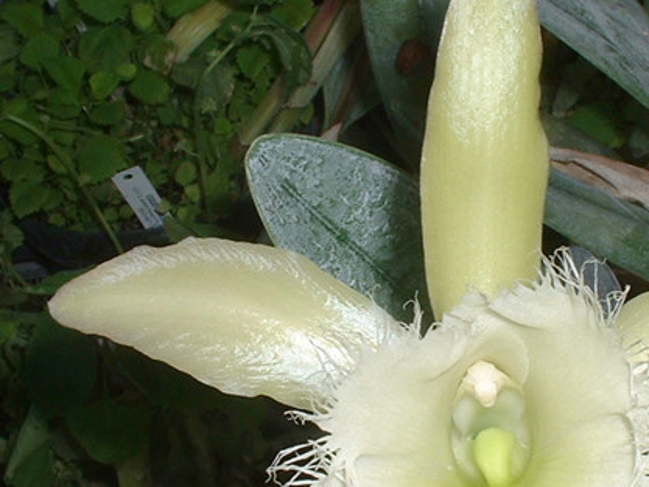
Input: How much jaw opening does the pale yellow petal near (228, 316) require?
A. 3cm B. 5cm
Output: A
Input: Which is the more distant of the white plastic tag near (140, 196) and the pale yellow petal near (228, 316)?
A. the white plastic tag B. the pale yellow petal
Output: A
